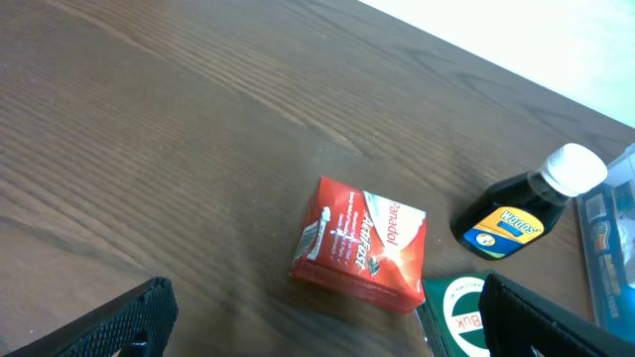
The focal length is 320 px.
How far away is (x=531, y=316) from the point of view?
0.221 feet

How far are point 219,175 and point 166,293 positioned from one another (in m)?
0.17

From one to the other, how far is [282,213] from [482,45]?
47.9cm

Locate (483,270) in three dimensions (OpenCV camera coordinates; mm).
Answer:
(136, 76, 267)

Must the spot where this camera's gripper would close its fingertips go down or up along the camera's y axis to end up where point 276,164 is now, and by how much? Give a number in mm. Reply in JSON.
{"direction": "up", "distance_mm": 47}

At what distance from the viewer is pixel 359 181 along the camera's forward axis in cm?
29.0

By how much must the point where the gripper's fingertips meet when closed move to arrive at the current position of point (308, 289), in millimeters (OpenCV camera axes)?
(-7, 41, 123)

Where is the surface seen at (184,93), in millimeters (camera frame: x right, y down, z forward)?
(-127, -80, 298)

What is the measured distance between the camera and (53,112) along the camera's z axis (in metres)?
0.25

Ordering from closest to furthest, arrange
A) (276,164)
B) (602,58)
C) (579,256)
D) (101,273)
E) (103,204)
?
(101,273)
(103,204)
(276,164)
(579,256)
(602,58)

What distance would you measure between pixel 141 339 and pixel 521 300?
0.301 feet

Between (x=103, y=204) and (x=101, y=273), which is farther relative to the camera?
(x=103, y=204)

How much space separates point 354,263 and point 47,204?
201 millimetres

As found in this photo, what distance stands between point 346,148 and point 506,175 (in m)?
0.19

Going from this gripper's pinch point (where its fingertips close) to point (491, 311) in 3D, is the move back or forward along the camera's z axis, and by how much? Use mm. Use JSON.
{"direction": "back", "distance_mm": 17}

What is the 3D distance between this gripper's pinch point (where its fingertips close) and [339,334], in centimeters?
12.9

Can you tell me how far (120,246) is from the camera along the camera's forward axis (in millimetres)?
202

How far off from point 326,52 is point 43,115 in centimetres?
30.0

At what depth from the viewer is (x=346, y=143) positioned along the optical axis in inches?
12.49

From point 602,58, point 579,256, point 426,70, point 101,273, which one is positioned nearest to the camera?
point 101,273

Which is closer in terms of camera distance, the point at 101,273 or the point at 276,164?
the point at 101,273

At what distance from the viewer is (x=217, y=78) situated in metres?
0.32

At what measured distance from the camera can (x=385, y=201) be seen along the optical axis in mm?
240

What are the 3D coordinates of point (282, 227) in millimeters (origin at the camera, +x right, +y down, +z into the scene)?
(-28, 36, 241)

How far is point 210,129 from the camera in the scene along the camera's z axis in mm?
281

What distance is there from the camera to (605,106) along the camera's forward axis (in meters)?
0.53
